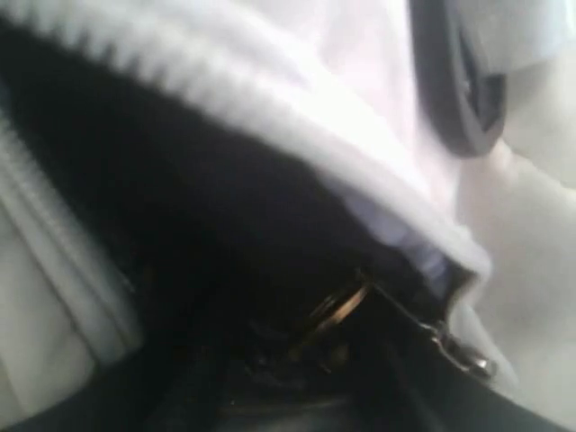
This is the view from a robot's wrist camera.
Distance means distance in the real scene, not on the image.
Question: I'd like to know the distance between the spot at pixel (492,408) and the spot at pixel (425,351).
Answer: 1.8 cm

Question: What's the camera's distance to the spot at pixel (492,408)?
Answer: 6.6 cm

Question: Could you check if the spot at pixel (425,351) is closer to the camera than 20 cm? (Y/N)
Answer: Y

